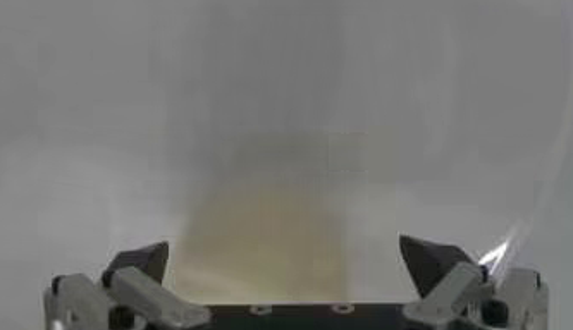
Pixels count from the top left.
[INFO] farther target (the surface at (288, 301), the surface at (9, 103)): the surface at (288, 301)
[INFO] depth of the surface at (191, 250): 27.1 centimetres
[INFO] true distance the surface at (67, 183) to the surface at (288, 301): 12.0 centimetres
